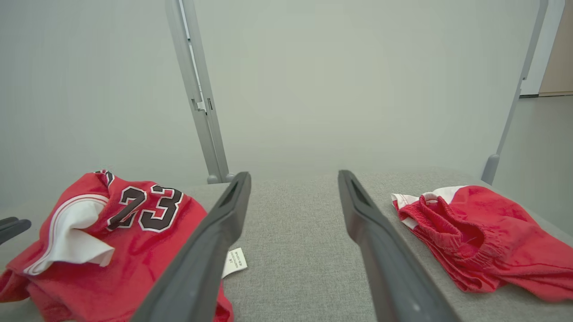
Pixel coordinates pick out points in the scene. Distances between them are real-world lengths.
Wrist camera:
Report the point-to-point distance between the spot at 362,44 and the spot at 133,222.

about 668 mm

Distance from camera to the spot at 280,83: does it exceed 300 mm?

yes

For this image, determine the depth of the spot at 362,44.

about 614 mm

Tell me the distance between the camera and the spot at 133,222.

about 286 mm

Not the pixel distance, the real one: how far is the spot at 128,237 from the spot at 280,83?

about 534 mm

